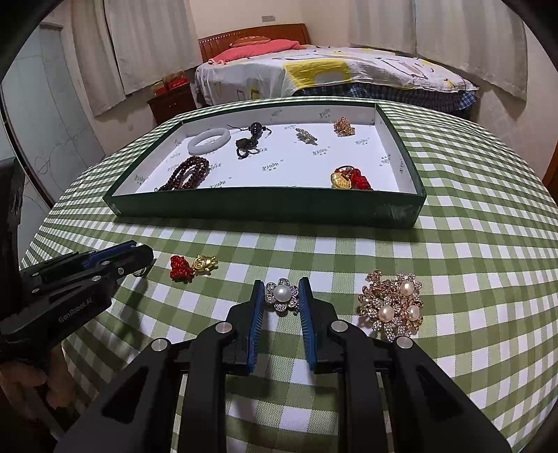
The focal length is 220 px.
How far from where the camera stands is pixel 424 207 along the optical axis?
0.526ft

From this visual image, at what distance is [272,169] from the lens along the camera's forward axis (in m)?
0.220

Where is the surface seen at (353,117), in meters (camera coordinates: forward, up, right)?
(0.269, 0.171, 0.105)

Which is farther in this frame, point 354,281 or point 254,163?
point 254,163

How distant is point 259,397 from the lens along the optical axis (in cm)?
9.2

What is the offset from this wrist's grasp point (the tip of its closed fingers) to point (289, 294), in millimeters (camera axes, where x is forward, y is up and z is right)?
(-4, 0, 4)

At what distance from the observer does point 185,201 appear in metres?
0.171

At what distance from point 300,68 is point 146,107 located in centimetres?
229.5

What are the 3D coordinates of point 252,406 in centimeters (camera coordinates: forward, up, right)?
(8.9, -9.5, -1.6)

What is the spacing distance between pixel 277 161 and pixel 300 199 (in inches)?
4.04

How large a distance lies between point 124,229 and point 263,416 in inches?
9.26

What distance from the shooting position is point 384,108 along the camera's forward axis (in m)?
0.369

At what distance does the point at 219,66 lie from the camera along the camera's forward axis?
1.094 meters

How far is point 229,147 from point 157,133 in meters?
0.377

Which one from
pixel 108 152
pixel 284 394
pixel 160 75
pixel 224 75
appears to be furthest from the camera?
pixel 108 152

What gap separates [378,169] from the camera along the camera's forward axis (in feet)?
0.651

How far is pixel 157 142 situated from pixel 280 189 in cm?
26.8

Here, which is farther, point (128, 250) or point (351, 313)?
point (128, 250)

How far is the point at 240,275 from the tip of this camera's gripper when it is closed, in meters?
0.034

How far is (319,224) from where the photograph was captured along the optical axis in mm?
164

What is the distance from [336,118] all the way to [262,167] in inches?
5.93

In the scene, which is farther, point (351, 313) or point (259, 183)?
point (259, 183)

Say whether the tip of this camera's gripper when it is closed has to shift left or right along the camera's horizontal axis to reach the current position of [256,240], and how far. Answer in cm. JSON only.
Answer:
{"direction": "left", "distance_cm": 2.0}

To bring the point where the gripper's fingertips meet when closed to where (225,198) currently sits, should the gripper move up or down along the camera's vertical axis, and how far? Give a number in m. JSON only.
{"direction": "up", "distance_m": 0.063}

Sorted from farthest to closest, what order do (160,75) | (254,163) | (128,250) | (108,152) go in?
(108,152), (160,75), (254,163), (128,250)

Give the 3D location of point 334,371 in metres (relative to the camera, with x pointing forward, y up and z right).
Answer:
(0.066, -0.051, 0.020)

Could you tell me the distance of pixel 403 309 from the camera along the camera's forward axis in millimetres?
104
